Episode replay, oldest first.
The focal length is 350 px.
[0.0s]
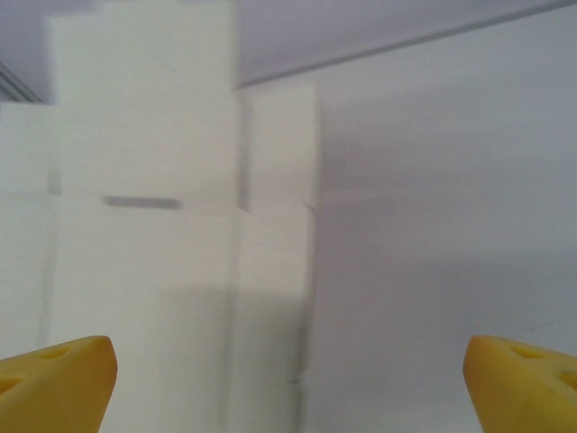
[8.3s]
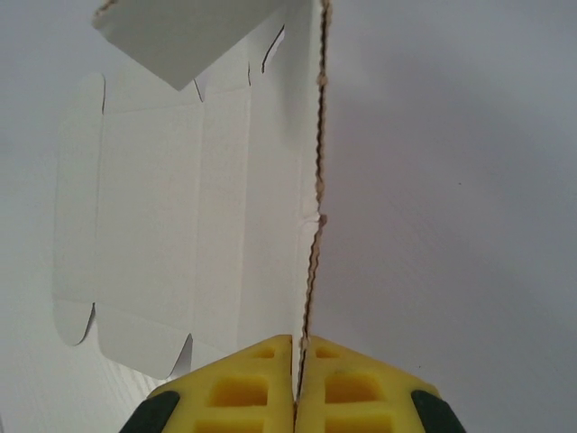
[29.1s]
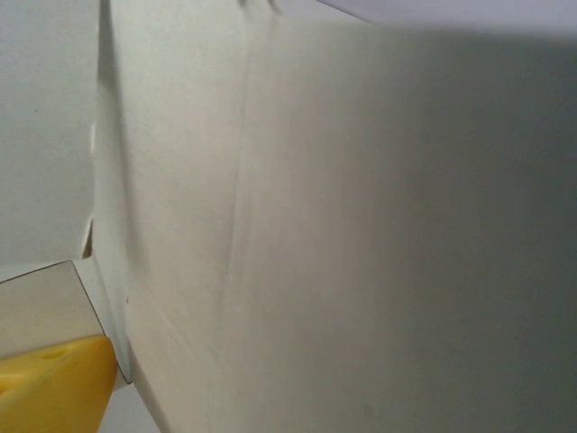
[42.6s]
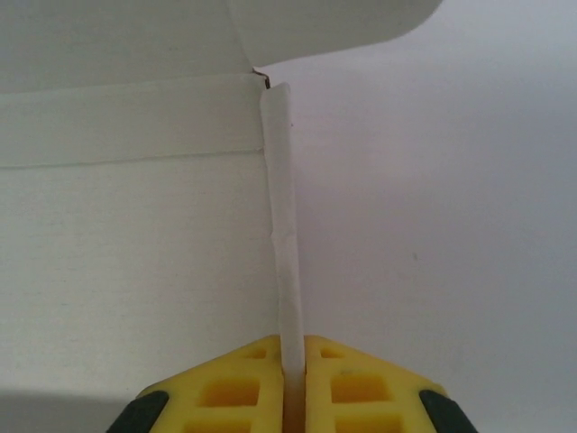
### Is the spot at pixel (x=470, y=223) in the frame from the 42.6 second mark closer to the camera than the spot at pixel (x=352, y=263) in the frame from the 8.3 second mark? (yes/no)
yes

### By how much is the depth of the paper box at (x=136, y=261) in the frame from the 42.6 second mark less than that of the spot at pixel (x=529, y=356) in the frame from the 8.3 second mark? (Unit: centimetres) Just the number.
10

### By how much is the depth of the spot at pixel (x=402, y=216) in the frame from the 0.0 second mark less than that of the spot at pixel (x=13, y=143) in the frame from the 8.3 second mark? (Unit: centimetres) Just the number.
5

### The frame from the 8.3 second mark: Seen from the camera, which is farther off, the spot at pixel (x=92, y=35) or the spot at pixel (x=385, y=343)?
spot at pixel (x=92, y=35)

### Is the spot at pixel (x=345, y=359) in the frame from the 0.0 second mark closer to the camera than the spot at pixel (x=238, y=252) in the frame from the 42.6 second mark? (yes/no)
no

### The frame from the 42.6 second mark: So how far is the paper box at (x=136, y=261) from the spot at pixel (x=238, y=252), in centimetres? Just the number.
3

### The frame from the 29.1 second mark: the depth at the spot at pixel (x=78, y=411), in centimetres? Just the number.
8

